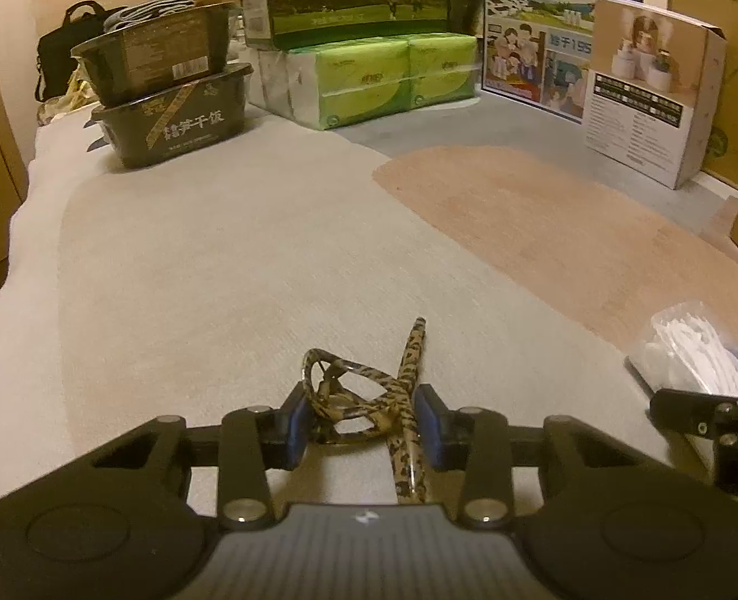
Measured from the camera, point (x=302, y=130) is 44.4 cm away.
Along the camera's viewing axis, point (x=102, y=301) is 23.7 cm out.
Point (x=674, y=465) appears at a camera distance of 13.9 cm.
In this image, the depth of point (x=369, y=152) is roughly 38.4 cm.
